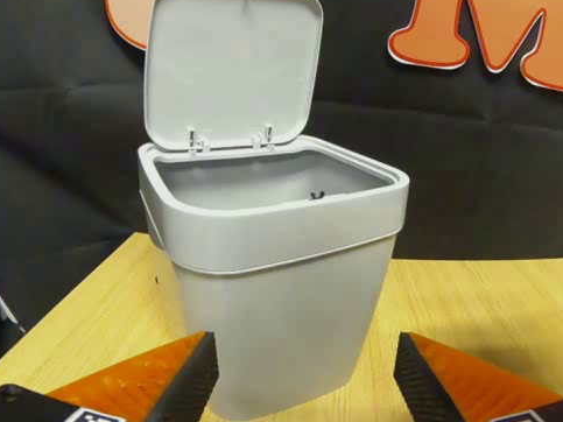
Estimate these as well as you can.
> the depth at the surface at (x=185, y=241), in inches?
9.8
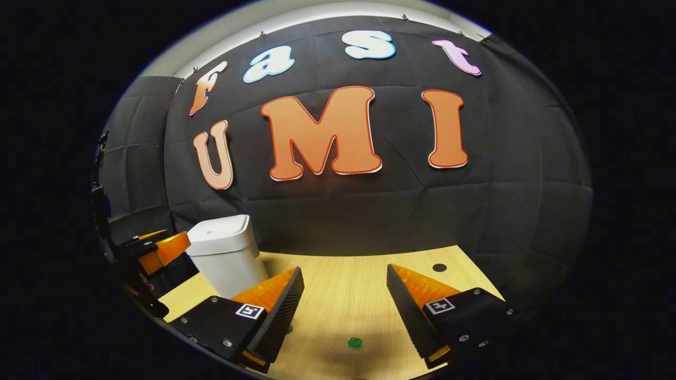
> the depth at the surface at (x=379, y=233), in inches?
21.7
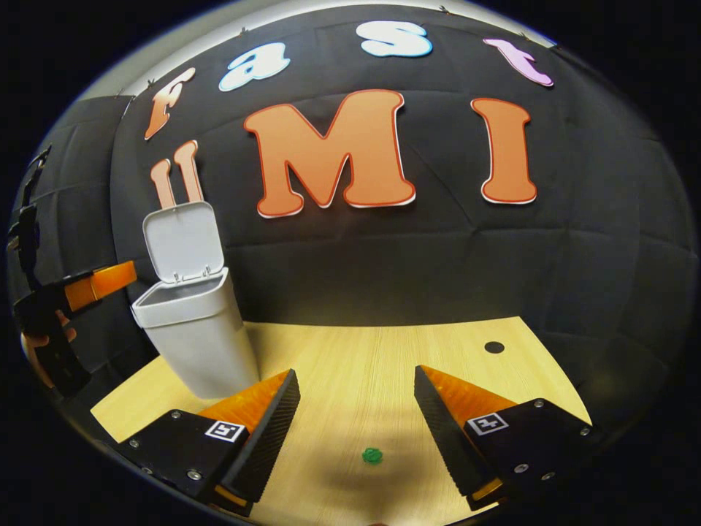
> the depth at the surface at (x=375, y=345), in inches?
20.6
